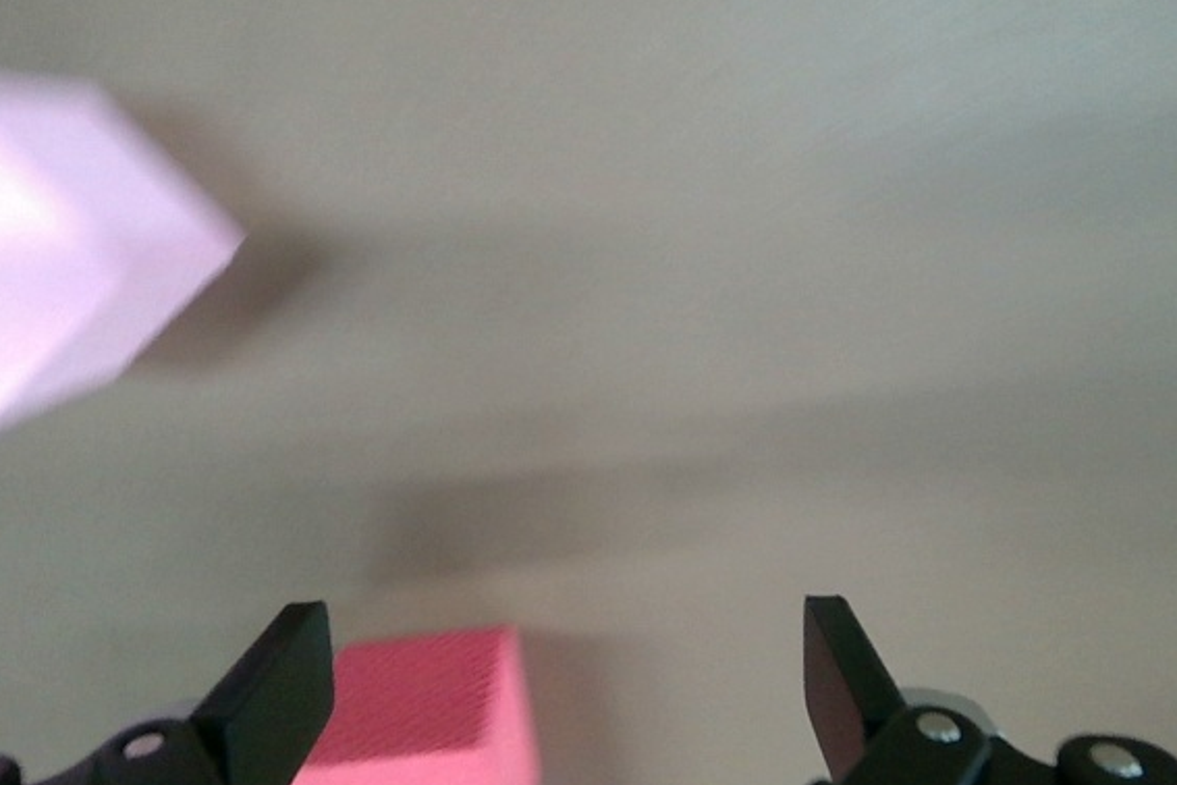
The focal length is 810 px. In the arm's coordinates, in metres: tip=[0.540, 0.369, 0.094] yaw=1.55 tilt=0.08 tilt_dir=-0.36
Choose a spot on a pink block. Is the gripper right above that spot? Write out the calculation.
Pink block: pixel (84, 239)
Spot straight below the gripper: (592, 448)
Gap right in the picture: about -0.116 m
Gap up in the picture: about 0.075 m
Picture right, in the arm's axes = (cos(yaw), sin(yaw)) = (cos(1.55), sin(1.55)) = (0.021, 1.000)
Picture up, in the arm's axes = (-sin(yaw), cos(yaw)) = (-1.000, 0.021)
Move = gap right * picture right + gap up * picture up = -0.116 * (0.021, 1.000) + 0.075 * (-1.000, 0.021) = (-0.077, -0.114) m
New position = tip + move = (0.540, 0.369) + (-0.077, -0.114) = (0.463, 0.255) m
Distance to move = sqrt((-0.077)^2 + (-0.114)^2) = 0.138 m
Lined up (within 0.02 m)? 0.138 >= 0.02, so no
